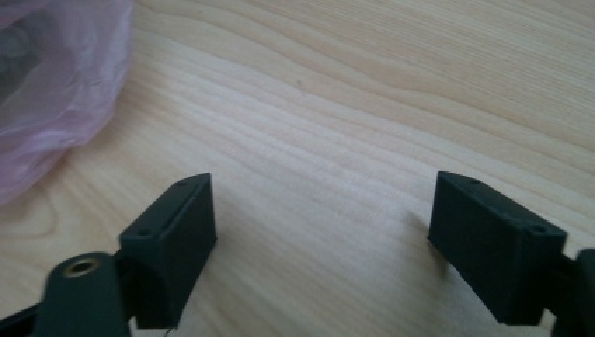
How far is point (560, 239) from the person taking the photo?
0.06 metres

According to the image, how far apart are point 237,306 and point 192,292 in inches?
0.60

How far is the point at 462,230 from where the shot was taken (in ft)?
0.24

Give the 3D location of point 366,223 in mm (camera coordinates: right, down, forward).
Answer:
(24, 19, 105)

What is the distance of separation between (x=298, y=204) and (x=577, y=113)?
0.413 ft

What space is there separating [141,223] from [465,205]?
0.240 ft

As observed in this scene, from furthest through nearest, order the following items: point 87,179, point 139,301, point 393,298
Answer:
point 87,179
point 393,298
point 139,301

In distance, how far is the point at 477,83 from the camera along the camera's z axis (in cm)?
13.7

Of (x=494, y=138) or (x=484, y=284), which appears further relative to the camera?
(x=494, y=138)

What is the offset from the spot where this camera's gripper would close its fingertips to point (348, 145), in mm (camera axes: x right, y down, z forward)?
(12, -16, 9)

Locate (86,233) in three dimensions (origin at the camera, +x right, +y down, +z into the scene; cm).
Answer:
(-7.2, 2.2, 10.4)

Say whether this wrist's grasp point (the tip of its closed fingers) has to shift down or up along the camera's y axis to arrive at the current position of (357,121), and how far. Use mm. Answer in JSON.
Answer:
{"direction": "up", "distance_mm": 26}

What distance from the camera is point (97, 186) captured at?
0.369ft

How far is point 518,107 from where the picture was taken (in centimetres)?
13.0

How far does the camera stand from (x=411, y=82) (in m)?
0.14

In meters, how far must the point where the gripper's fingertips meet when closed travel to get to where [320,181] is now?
0.002

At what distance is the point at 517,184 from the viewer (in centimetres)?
11.2

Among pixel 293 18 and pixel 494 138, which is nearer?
pixel 494 138

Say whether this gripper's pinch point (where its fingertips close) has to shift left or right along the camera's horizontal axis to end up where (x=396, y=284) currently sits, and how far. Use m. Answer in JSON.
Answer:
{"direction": "right", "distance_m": 0.022}

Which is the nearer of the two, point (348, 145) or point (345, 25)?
point (348, 145)

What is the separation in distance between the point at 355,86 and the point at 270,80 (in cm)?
3.9

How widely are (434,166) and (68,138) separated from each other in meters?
0.14

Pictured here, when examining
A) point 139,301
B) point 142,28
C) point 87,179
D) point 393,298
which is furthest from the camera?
point 142,28

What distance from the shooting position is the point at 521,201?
10.9cm

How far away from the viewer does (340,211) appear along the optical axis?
0.11 metres

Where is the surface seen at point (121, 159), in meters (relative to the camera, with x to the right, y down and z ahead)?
(-0.068, -0.003, 0.118)

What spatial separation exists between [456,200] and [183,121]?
0.10m
